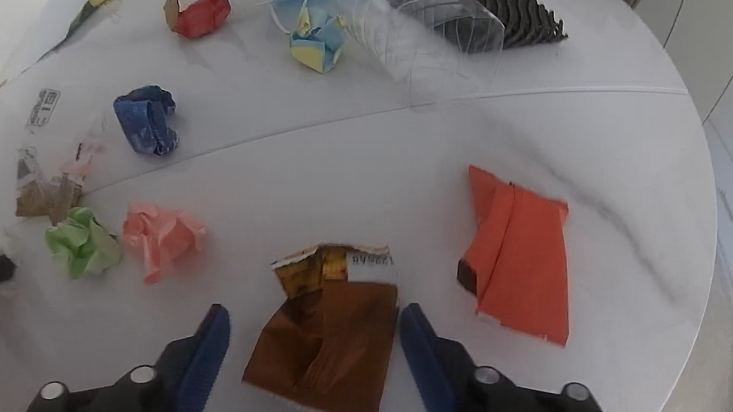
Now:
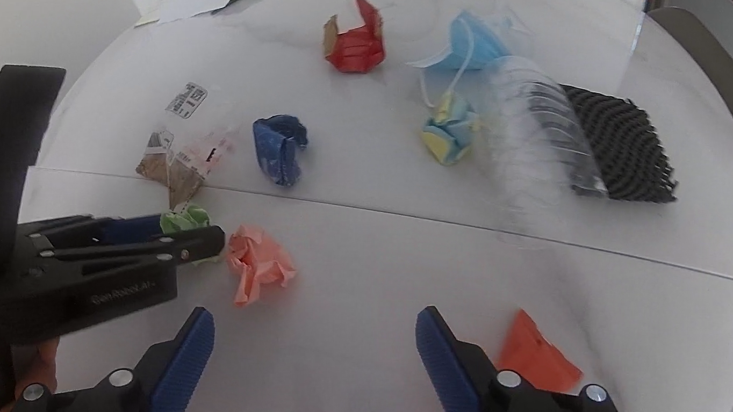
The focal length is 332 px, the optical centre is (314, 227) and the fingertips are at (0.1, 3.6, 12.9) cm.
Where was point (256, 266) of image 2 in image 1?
[157, 234]
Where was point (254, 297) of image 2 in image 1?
[167, 267]
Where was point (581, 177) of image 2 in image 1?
[470, 36]
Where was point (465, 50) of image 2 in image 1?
out of view
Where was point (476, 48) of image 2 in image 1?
out of view
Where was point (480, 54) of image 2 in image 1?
out of view
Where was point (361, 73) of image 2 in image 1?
[212, 33]
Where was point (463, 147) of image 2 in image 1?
[336, 49]
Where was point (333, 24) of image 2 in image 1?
out of view
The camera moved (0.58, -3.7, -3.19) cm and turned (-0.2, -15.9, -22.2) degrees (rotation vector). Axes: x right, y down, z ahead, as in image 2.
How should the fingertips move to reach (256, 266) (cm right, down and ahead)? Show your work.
Same point in image 1: (157, 234)
Lens distortion: small
Corrected for the turn = (157, 234) rotated by (0.2, 15.9, 22.2) degrees = (265, 194)
Disparity in y = 194 - 266 = -72 px
Pixels from centre = 194 - 227 = -33 px
Depth = (focal length × move down - pixels from centre × move ahead) / disparity = (332 × (-3.7) - (-33) × (-3.19)) / (-72) = (-1228.4 - 105.27) / (-72) = -1333.67 / (-72) = 18.5 cm
Right of the camera = (x - centre x) × depth / focal length = (256 - 314) × 18.5 / 332 = -3.2 cm
Down from the camera = (y - centre y) × depth / focal length = (266 - 227) × 18.5 / 332 = 2.2 cm
Offset = (right, down, depth) - fingertips = (-3.2, 2.2, 18.5) - (0.1, 3.6, 12.9) = (-3.3, -1.4, 5.6) cm
Would closing now pinch that exact spot? no
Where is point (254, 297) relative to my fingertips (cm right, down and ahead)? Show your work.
Same point in image 1: (167, 267)
Lens distortion: small
Corrected for the turn = (167, 267) rotated by (0.2, 15.9, 22.2) degrees = (262, 226)
Disparity in y = 226 - 297 = -71 px
Pixels from centre = 226 - 227 = -1 px
Depth = (focal length × move down - pixels from centre × move ahead) / disparity = (332 × (-3.7) - (-1) × (-3.19)) / (-71) = (-1228.4 - 3.19) / (-71) = -1231.59 / (-71) = 17.3 cm
Right of the camera = (x - centre x) × depth / focal length = (254 - 314) × 17.3 / 332 = -3.1 cm
Down from the camera = (y - centre y) × depth / focal length = (297 - 227) × 17.3 / 332 = 3.6 cm
Offset = (right, down, depth) - fingertips = (-3.1, 3.6, 17.3) - (0.1, 3.6, 12.9) = (-3.2, 0.0, 4.4) cm
Would closing now pinch that exact spot? no
